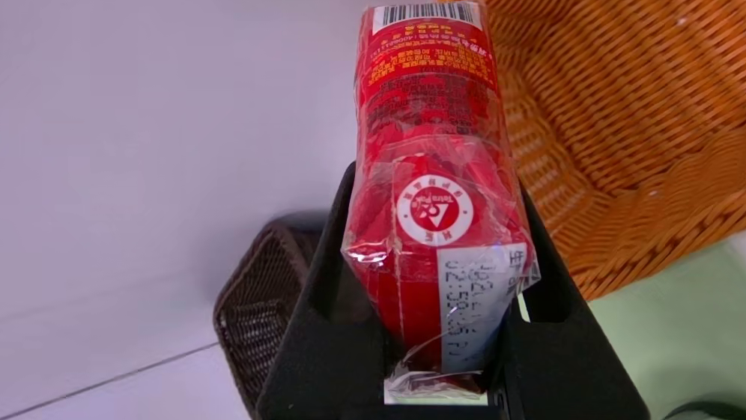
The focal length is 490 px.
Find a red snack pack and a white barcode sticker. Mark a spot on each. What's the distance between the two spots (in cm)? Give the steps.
Red snack pack: pixel (439, 247), depth ≈ 7.4 cm
White barcode sticker: pixel (462, 11), depth ≈ 11.0 cm
Offset across the image ≈ 5.0 cm
Depth offset = 11.0 − 7.4 = 3.6 cm
Total distance = √(offset across the image² + depth offset²) = √(5.0² + 3.6²) = 6.2 cm
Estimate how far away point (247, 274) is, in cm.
58.9
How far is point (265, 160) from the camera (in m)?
0.405
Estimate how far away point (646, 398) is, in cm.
32.6
